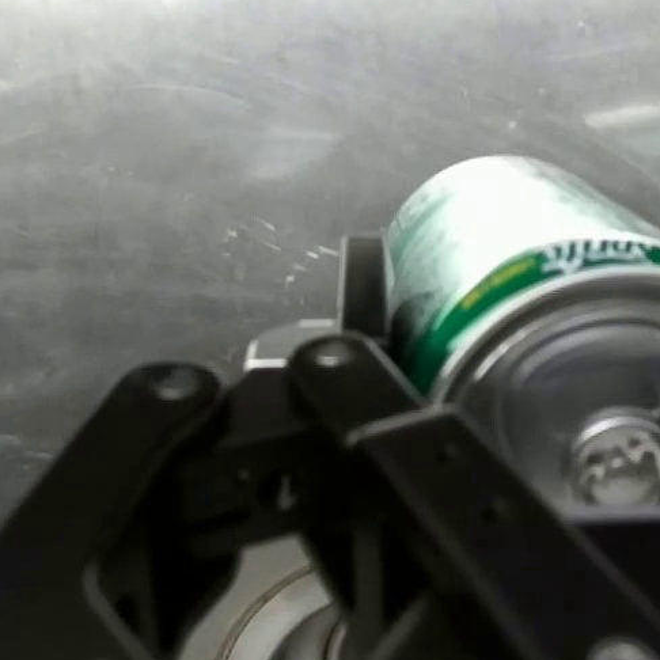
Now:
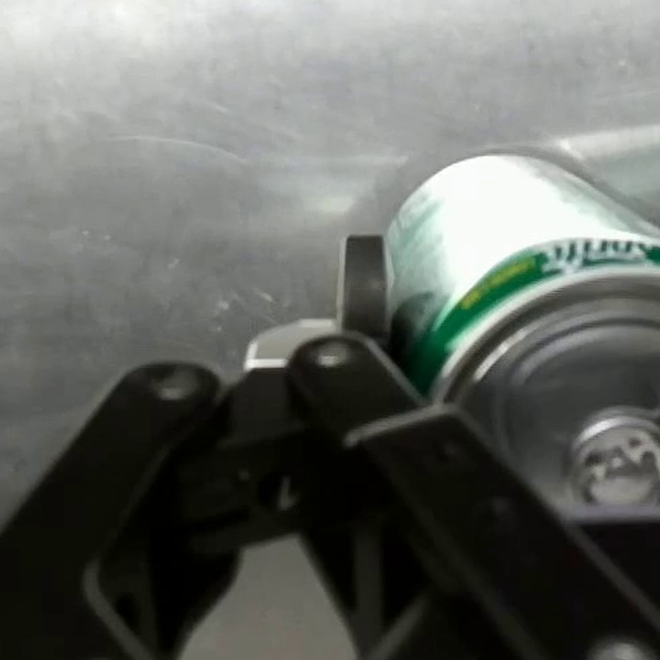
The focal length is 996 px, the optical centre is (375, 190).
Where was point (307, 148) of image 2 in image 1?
[306, 95]
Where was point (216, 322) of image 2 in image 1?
[225, 248]
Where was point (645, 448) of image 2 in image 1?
moved
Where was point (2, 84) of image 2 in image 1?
[40, 37]
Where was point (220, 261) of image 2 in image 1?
[230, 193]
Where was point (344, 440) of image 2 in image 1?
on the gripper
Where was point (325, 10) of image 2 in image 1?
out of view
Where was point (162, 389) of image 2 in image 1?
on the gripper
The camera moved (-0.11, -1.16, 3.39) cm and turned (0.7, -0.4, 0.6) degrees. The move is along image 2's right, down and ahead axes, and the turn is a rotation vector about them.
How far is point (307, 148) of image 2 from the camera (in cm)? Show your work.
Match in image 1: (306, 95)
Lens distortion: small
With the camera's turn undone = (306, 95) rotated by (-0.7, 0.4, -0.6) degrees = (312, 108)
Shift in y = 108 - 148 = -40 px
Pixels from centre = 108 - 190 = -82 px
Depth = (focal length * move down - pixels from centre * move ahead) / shift = (996 * (-1.16) - (-82) * 3.39) / (-40) = (-1155.36 - (-277.98)) / (-40) = -877.38 / (-40) = 21.9 cm
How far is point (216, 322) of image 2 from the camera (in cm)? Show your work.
Match in image 1: (225, 248)
Lens distortion: small
With the camera's turn undone = (225, 248) rotated by (-0.7, 0.4, -0.6) degrees = (233, 262)
Shift in y = 262 - 322 = -60 px
Pixels from centre = 262 - 190 = 72 px
Depth = (focal length * move down - pixels from centre * move ahead) / shift = (996 * (-1.16) - 72 * 3.39) / (-60) = (-1155.36 - 244.08) / (-60) = -1399.44 / (-60) = 23.3 cm
